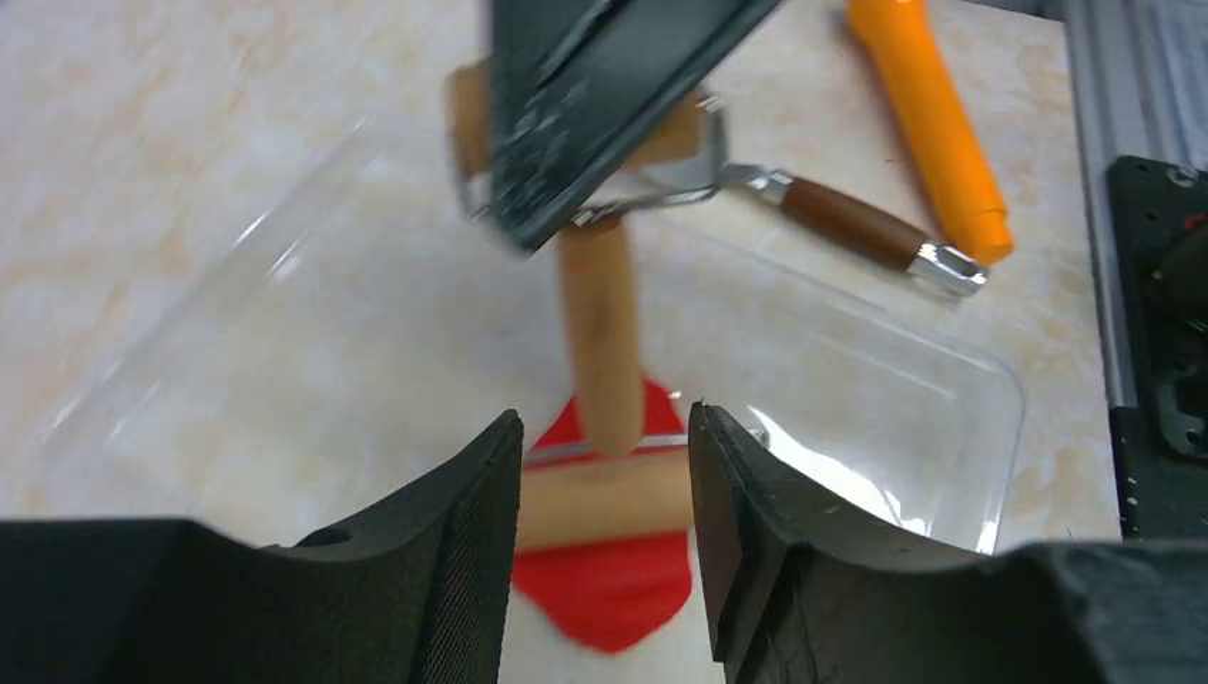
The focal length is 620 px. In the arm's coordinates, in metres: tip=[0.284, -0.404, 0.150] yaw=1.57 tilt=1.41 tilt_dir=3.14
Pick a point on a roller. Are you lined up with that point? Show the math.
Roller: pixel (599, 328)
Going straight down, the gripper lands at: (611, 537)
Error right in the picture ≈ -0.004 m
Error up in the picture ≈ 0.036 m
Picture right, in the arm's axes = (cos(yaw), sin(yaw)) = (cos(1.57), sin(1.57)) = (0.001, 1.000)
Picture up, in the arm's axes = (-sin(yaw), cos(yaw)) = (-1.000, 0.001)
Move = error right × picture right + error up × picture up = -0.004 × (0.001, 1.000) + 0.036 × (-1.000, 0.001) = (-0.036, -0.004) m
New position = tip + move = (0.284, -0.404) + (-0.036, -0.004) = (0.248, -0.408) m
Length of the move = √((-0.036)² + (-0.004)²) = 0.036 m
Lined up (within 0.02 m)? 0.036 ≥ 0.02, so no
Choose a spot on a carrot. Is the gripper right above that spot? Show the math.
Carrot: pixel (933, 120)
Going straight down, the gripper lands at: (611, 537)
Error right in the picture ≈ 0.188 m
Error up in the picture ≈ 0.234 m
Picture right, in the arm's axes = (cos(yaw), sin(yaw)) = (cos(1.57), sin(1.57)) = (0.001, 1.000)
Picture up, in the arm's axes = (-sin(yaw), cos(yaw)) = (-1.000, 0.001)
Move = error right × picture right + error up × picture up = 0.188 × (0.001, 1.000) + 0.234 × (-1.000, 0.001) = (-0.234, 0.188) m
New position = tip + move = (0.284, -0.404) + (-0.234, 0.188) = (0.050, -0.216) m
Length of the move = √((-0.234)² + 0.188²) = 0.300 m
Lined up (within 0.02 m)? 0.300 ≥ 0.02, so no
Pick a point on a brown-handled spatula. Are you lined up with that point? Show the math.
Brown-handled spatula: pixel (855, 230)
Going straight down, the gripper lands at: (611, 537)
Error right in the picture ≈ 0.132 m
Error up in the picture ≈ 0.162 m
Picture right, in the arm's axes = (cos(yaw), sin(yaw)) = (cos(1.57), sin(1.57)) = (0.001, 1.000)
Picture up, in the arm's axes = (-sin(yaw), cos(yaw)) = (-1.000, 0.001)
Move = error right × picture right + error up × picture up = 0.132 × (0.001, 1.000) + 0.162 × (-1.000, 0.001) = (-0.162, 0.132) m
New position = tip + move = (0.284, -0.404) + (-0.162, 0.132) = (0.122, -0.272) m
Length of the move = √((-0.162)² + 0.132²) = 0.209 m
Lined up (within 0.02 m)? 0.209 ≥ 0.02, so no
